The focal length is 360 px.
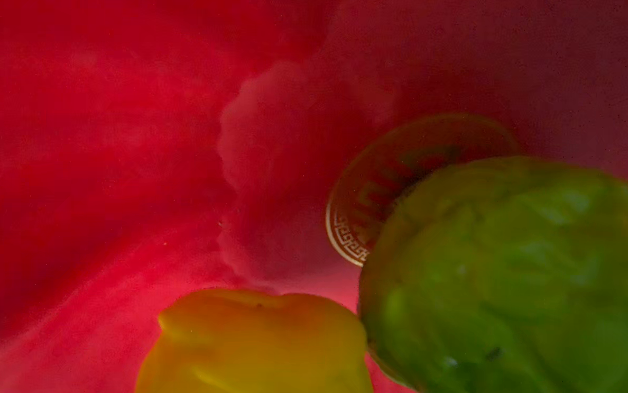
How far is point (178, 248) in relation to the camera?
4.22 inches

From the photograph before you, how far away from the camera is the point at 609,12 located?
9.3 centimetres

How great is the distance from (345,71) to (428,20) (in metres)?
0.019

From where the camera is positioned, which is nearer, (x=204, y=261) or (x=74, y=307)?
(x=74, y=307)

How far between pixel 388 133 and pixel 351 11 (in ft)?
0.110

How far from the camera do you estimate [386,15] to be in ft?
0.276

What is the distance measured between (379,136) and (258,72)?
0.127 feet

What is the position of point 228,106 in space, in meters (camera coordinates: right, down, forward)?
(-0.021, -0.021, 0.087)

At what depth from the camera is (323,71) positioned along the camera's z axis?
8.9 cm

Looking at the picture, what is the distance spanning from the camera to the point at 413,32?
0.089 meters

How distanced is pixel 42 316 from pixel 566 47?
141 mm

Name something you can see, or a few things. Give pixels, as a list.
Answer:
- green knobbly ball (546, 319)

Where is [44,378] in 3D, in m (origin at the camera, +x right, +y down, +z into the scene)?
(-0.076, 0.048, 0.086)

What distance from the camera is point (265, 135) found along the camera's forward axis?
0.096m

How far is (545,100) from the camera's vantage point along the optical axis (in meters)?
0.107

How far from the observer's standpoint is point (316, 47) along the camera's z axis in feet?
0.277
